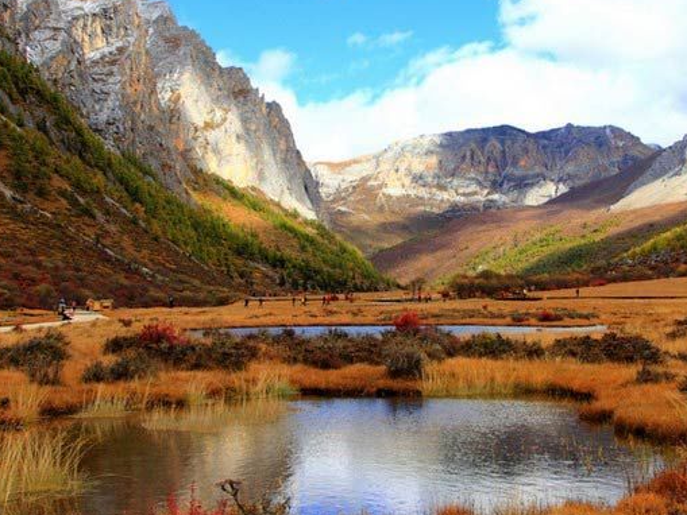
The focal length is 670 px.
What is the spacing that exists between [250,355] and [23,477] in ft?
53.5

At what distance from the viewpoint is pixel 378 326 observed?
5154 cm

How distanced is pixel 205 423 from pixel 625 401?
1215 cm

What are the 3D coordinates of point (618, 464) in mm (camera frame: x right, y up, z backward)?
(6105, -4561, -14986)

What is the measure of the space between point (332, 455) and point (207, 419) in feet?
16.8

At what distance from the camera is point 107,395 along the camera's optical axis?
22167 millimetres

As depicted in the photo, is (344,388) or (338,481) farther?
(344,388)

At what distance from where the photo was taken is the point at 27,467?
13366mm

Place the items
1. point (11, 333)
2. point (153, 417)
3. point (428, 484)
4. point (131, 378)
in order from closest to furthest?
point (428, 484) < point (153, 417) < point (131, 378) < point (11, 333)

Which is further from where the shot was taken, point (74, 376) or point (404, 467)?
point (74, 376)

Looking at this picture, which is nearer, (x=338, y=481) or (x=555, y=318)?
(x=338, y=481)

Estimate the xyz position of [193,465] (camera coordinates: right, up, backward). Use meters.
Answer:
(-3.32, -4.62, -15.47)

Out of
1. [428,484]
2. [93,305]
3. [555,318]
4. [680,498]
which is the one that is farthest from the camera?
[93,305]

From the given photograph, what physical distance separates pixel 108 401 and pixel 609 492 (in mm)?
15103

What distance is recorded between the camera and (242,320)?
55.2 metres

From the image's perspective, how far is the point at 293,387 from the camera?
83.9 ft

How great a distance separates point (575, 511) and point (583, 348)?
18.6 meters

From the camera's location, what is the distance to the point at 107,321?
147 ft

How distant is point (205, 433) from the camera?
1881cm

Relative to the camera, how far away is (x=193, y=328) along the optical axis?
47.8 m

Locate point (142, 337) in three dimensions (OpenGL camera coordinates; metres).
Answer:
(-8.64, -3.41, -29.63)

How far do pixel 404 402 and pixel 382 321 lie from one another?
3066cm

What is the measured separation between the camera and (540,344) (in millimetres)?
31001
